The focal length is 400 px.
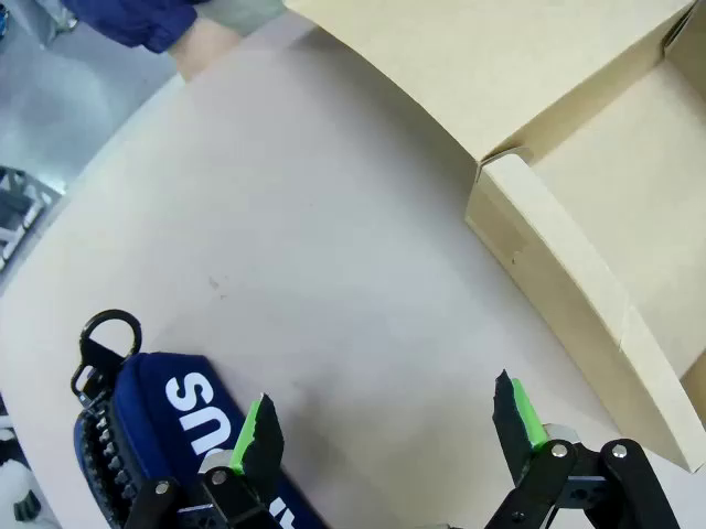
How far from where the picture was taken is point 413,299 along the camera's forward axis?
246 mm

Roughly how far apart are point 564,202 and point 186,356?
268 mm

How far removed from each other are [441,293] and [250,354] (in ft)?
0.43

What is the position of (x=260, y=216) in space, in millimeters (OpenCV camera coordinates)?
(-64, -38, 272)

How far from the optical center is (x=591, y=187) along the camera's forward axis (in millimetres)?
234

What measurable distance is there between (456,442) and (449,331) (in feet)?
0.23

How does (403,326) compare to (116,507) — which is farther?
(403,326)

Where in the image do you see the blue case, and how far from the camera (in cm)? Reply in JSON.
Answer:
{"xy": [177, 418], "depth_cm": 19.9}

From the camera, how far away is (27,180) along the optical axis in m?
1.38

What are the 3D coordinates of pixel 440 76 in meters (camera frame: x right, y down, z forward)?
(0.042, -0.093, 0.173)

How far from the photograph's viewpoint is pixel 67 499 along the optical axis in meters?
0.27

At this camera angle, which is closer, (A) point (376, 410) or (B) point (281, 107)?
(A) point (376, 410)

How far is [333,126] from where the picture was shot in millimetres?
273

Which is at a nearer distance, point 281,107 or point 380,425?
point 380,425

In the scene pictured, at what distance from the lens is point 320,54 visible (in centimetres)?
28.5

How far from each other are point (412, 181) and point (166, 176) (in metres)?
0.19

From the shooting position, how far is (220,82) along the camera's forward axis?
29.8 centimetres

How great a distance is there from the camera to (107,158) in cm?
30.9
